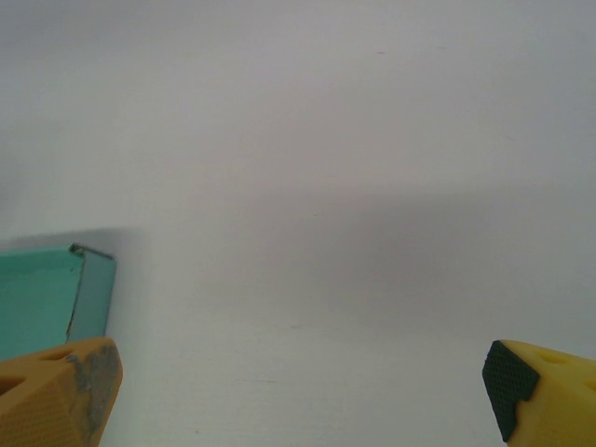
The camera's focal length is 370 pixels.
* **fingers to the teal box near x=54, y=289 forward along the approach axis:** 15cm
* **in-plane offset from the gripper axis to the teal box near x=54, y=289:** Left 19cm, down 9cm
